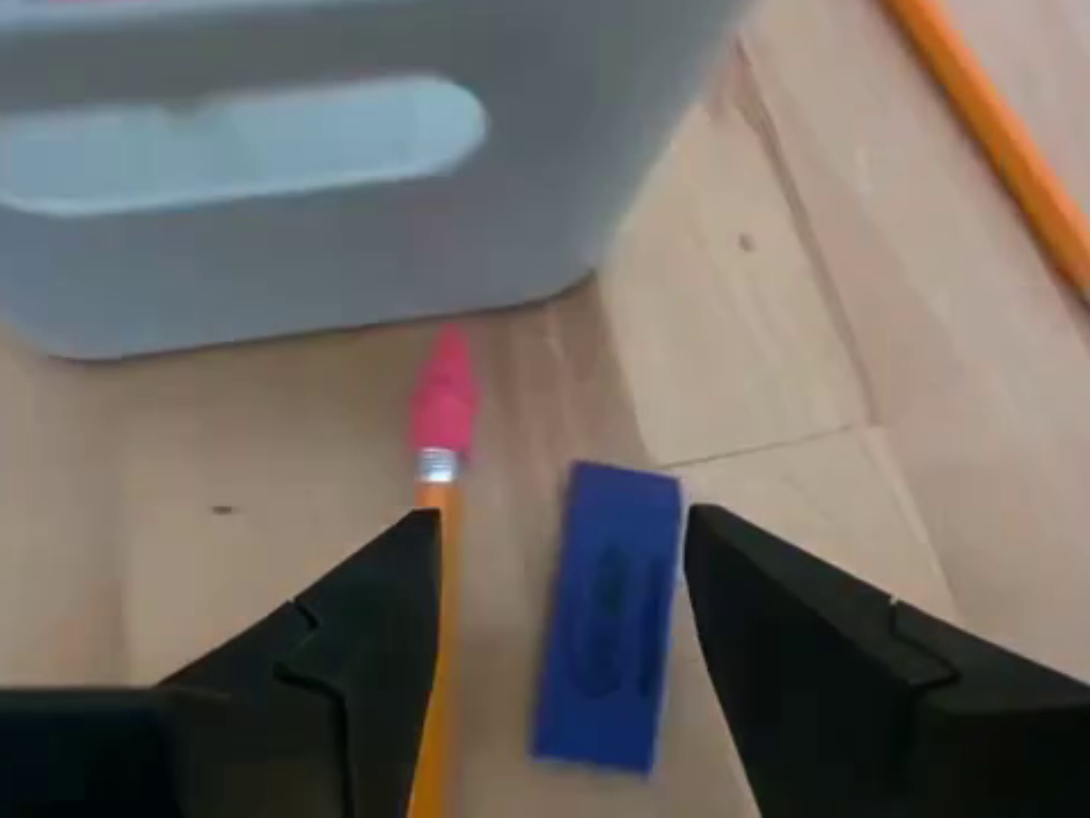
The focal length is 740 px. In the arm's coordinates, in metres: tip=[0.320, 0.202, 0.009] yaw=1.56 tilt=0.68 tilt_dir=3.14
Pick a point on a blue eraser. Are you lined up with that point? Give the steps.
Blue eraser: pixel (603, 683)
Spot straight below the gripper: (551, 554)
Offset right in the picture ≈ 0.008 m
Offset up in the picture ≈ -0.021 m
Picture right, in the arm's axes = (cos(yaw), sin(yaw)) = (cos(1.56), sin(1.56)) = (0.011, 1.000)
Picture up, in the arm's axes = (-sin(yaw), cos(yaw)) = (-1.000, 0.011)
Move = offset right × picture right + offset up × picture up = 0.008 × (0.011, 1.000) + (-0.021) × (-1.000, 0.011) = (0.021, 0.008) m
New position = tip + move = (0.320, 0.202) + (0.021, 0.008) = (0.341, 0.210) m
Length of the move = √(0.021² + 0.008²) = 0.022 m
Lined up (within 0.02 m)? 0.022 ≥ 0.02, so no
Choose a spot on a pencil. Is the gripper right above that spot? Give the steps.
Pencil: pixel (1061, 225)
Spot straight below the gripper: (551, 554)
Offset right in the picture ≈ 0.109 m
Offset up in the picture ≈ 0.070 m
Picture right, in the arm's axes = (cos(yaw), sin(yaw)) = (cos(1.56), sin(1.56)) = (0.011, 1.000)
Picture up, in the arm's axes = (-sin(yaw), cos(yaw)) = (-1.000, 0.011)
Move = offset right × picture right + offset up × picture up = 0.109 × (0.011, 1.000) + 0.070 × (-1.000, 0.011) = (-0.069, 0.110) m
New position = tip + move = (0.320, 0.202) + (-0.069, 0.110) = (0.251, 0.312) m
Length of the move = √((-0.069)² + 0.110²) = 0.130 m
Lined up (within 0.02 m)? 0.130 ≥ 0.02, so no
